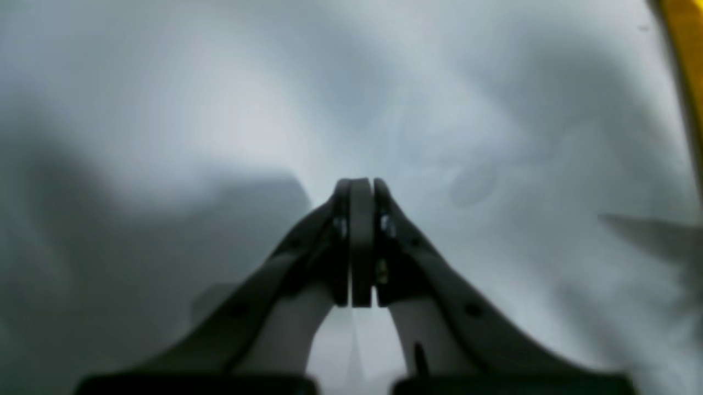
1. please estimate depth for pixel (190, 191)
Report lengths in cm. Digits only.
16.4
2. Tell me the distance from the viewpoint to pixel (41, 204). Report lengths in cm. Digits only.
16.9
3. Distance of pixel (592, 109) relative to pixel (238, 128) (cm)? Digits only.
18.7
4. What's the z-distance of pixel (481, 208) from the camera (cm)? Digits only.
15.2
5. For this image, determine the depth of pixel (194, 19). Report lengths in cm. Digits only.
16.7
